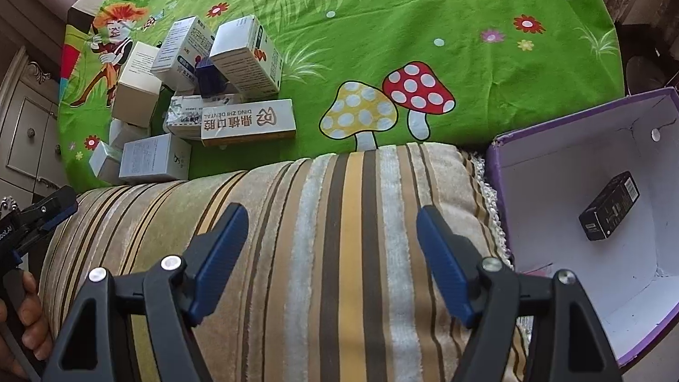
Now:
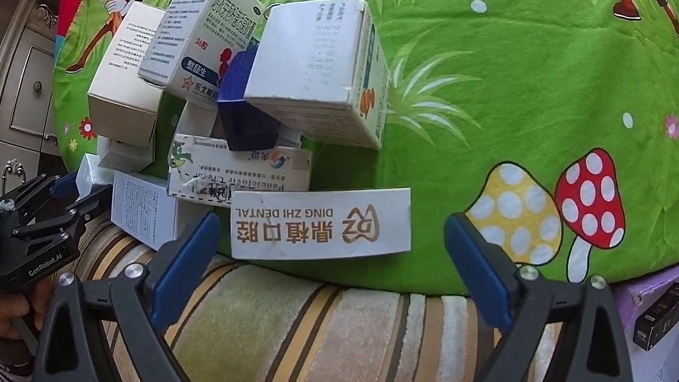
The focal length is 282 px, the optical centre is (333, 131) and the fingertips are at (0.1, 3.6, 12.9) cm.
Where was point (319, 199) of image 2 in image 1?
[244, 106]
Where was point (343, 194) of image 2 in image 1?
[256, 103]
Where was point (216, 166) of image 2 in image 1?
[194, 107]
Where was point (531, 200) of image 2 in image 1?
[366, 94]
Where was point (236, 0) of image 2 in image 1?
[202, 31]
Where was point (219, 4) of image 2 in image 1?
[194, 32]
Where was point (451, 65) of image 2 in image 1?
[315, 46]
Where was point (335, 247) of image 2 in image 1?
[253, 128]
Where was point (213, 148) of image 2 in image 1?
[193, 99]
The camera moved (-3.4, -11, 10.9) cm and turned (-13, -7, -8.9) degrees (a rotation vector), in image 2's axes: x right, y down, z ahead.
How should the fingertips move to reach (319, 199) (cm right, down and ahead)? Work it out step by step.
Same point in image 1: (244, 106)
Lens distortion: small
Corrected for the turn = (244, 106) rotated by (13, 7, 8.9) degrees = (287, 30)
Disparity in y = 30 - 199 = -169 px
Pixels from centre = 30 - 131 = -101 px
Depth = (focal length * move down - pixels from centre * move ahead) / disparity = (282 * (-11) - (-101) * 10.9) / (-169) = (-3102 - (-1100.9)) / (-169) = -2001.1 / (-169) = 11.8 cm
Right of the camera = (x - centre x) * depth / focal length = (319 - 333) * 11.8 / 282 = -0.6 cm
Down from the camera = (y - centre y) * depth / focal length = (199 - 131) * 11.8 / 282 = 2.8 cm
From the fingertips = (right, down, depth) - fingertips = (-0.6, 2.8, 11.8) - (0.1, 3.6, 12.9) = (-0.7, -0.8, -1.1) cm
Between the fingers? yes
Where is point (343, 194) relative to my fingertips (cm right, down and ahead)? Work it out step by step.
Same point in image 1: (256, 103)
Lens distortion: small
Corrected for the turn = (256, 103) rotated by (13, 7, 8.9) degrees = (299, 28)
Disparity in y = 28 - 194 = -166 px
Pixels from centre = 28 - 131 = -103 px
Depth = (focal length * move down - pixels from centre * move ahead) / disparity = (282 * (-11) - (-103) * 10.9) / (-166) = (-3102 - (-1122.7)) / (-166) = -1979.3 / (-166) = 11.9 cm
Right of the camera = (x - centre x) * depth / focal length = (343 - 333) * 11.9 / 282 = 0.4 cm
Down from the camera = (y - centre y) * depth / focal length = (194 - 131) * 11.9 / 282 = 2.7 cm
From the fingertips = (right, down, depth) - fingertips = (0.4, 2.7, 11.9) - (0.1, 3.6, 12.9) = (0.3, -0.9, -1.0) cm
Between the fingers? maybe
